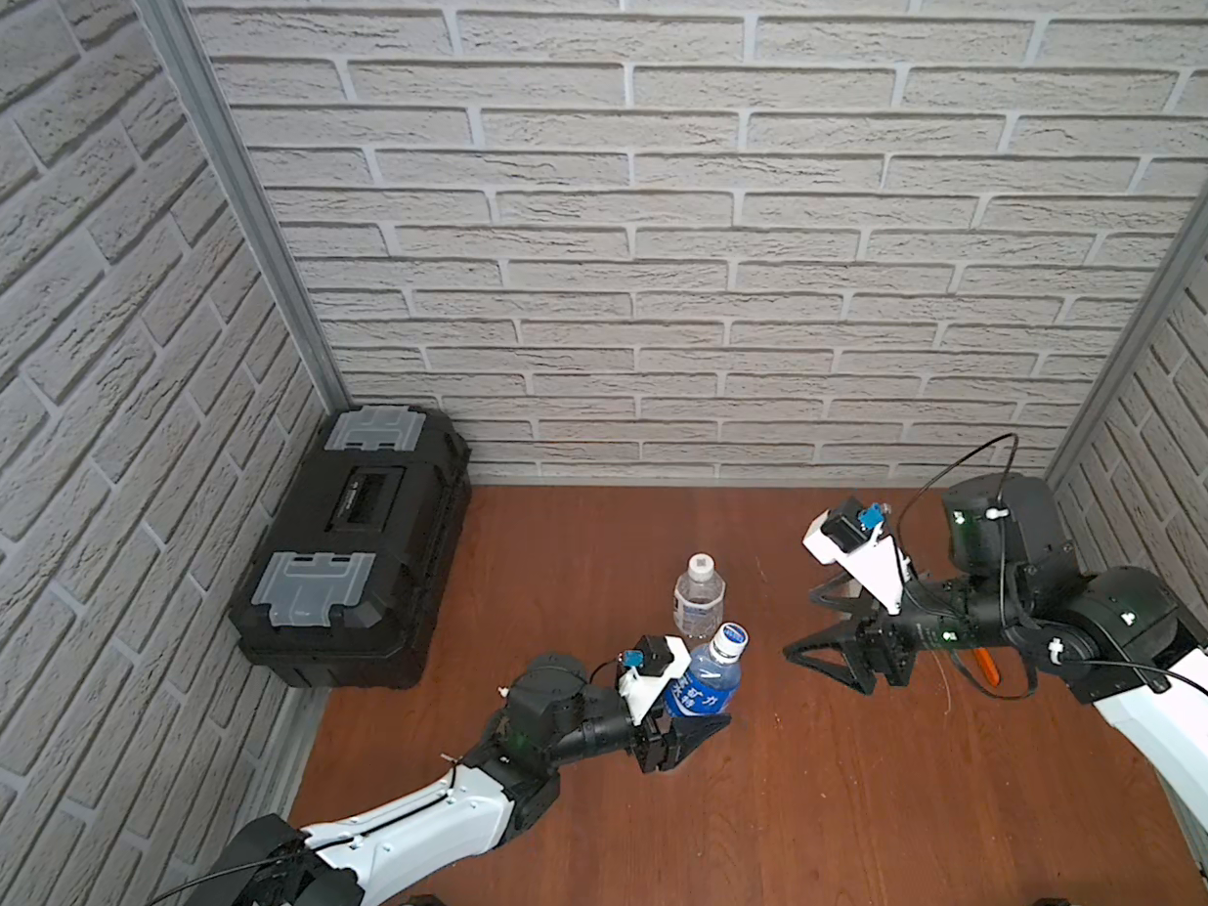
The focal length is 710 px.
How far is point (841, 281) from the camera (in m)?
0.984
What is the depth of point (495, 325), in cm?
104.0
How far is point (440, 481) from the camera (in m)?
1.042
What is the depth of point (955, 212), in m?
0.910
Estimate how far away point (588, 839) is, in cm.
85.7
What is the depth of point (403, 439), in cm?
103.5
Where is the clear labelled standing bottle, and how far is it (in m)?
(700, 601), 0.871 m
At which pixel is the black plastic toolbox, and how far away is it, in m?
(346, 584), 0.870 m
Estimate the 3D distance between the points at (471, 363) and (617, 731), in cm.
65.7
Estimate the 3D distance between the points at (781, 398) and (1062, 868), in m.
0.750
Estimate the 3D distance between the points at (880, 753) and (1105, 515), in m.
0.556
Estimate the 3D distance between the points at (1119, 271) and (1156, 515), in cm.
34.1
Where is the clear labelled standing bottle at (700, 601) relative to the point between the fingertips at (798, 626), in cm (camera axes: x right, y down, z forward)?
-8.2, -0.7, 23.1
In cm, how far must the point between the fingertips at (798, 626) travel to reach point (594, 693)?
19.3
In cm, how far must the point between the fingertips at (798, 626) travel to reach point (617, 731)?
21.3
